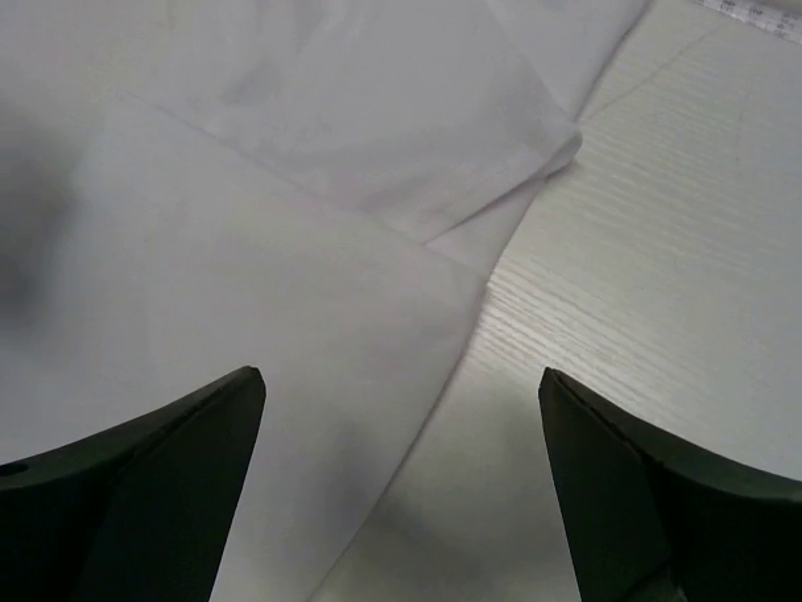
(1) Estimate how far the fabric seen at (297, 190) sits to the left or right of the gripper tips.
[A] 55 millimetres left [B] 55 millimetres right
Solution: A
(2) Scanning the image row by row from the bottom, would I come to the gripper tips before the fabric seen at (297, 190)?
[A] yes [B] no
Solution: A
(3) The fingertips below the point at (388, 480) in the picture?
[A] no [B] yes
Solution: A
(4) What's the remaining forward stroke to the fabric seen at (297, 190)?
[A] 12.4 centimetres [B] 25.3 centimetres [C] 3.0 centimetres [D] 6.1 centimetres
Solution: A
